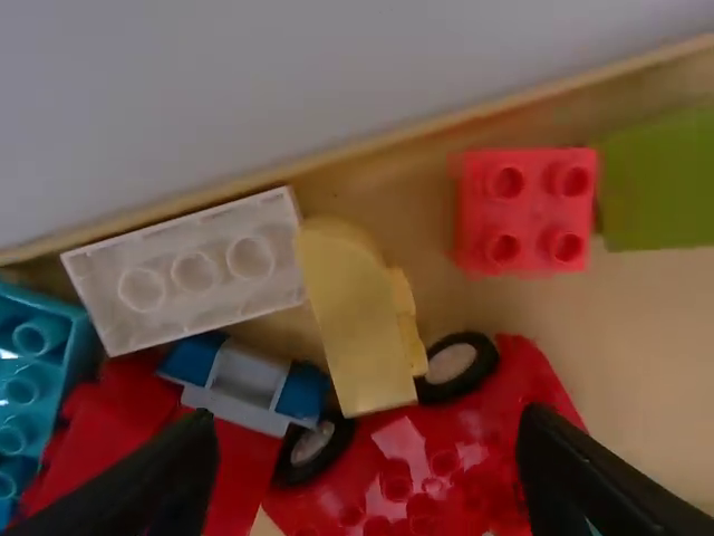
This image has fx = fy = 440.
Operator: Want the white block @ <189, 269> farther from the image centre? Push it from which side, left or right?
Robot: right
Operator: Which direction, right or left, do you sweep the red block @ <527, 210> to get it farther from the gripper, as the camera sees it?
Robot: right
Operator: For someone facing the camera, would it be right to tell them the teal block @ <35, 380> is on their right compared to the yellow curved block @ <354, 318>?
Robot: yes
Operator: In the camera image, with column numbers increasing leftward, does the teal block @ <35, 380> have a smaller or larger column number than the gripper?
Robot: larger
Operator: For someone facing the lens head-on, which arm, left or right, could reach the white block @ <189, 269> without crossing their body?
Robot: right
